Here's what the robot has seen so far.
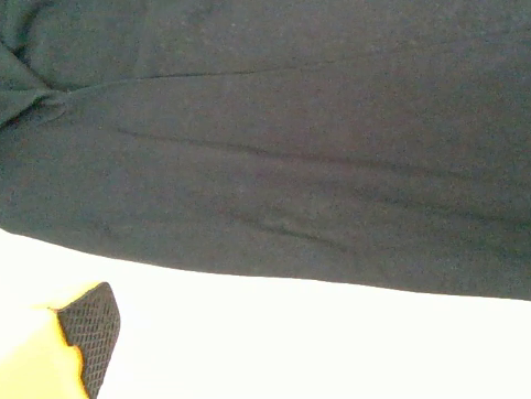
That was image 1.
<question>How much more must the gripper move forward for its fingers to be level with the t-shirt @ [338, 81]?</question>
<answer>20 cm</answer>
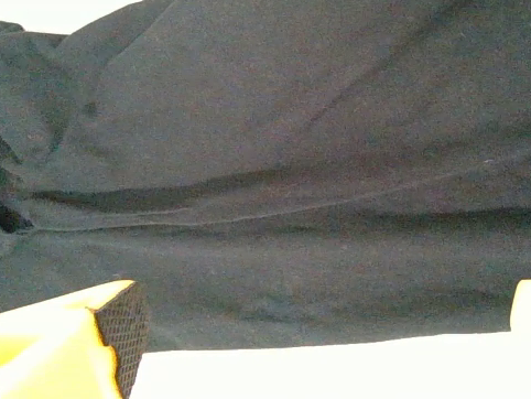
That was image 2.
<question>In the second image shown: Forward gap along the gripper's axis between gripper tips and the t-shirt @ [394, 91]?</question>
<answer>12 cm</answer>
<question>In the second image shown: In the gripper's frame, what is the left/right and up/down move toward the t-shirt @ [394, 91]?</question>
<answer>3 cm right and 1 cm up</answer>
